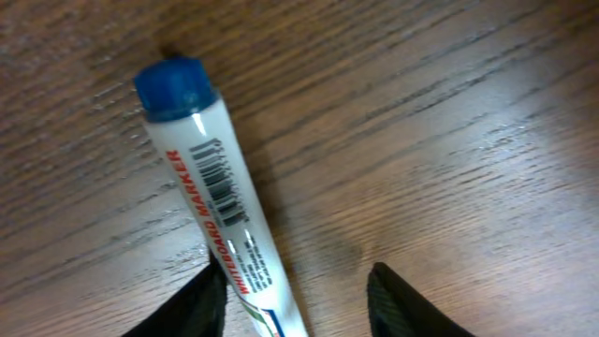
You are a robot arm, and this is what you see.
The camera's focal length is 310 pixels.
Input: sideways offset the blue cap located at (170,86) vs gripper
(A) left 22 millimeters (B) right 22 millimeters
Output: (A)
